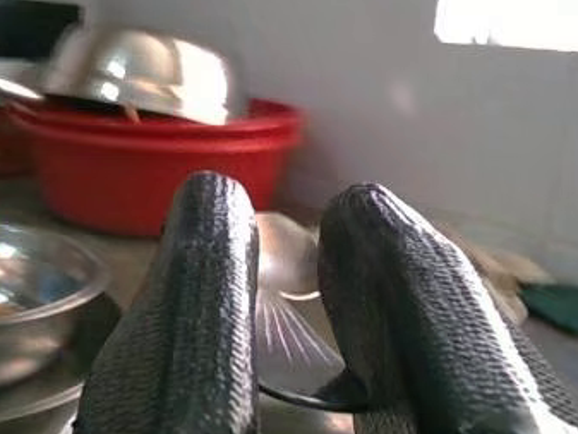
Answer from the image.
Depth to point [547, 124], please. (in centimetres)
The camera is 58.0 cm from point [547, 124].
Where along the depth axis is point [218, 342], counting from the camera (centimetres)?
Depth: 6.4 cm.
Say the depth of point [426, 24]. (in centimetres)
About 65.7 cm.
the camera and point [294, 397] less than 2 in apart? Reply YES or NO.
NO.
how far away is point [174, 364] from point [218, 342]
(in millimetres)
approx 5 mm
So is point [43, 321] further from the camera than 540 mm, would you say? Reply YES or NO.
NO.
